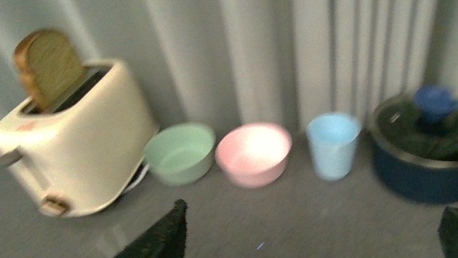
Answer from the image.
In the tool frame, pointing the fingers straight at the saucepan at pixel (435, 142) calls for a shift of 20.0 centimeters to the right and 17.6 centimeters down.
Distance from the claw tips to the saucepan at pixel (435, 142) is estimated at 42.8 centimeters.
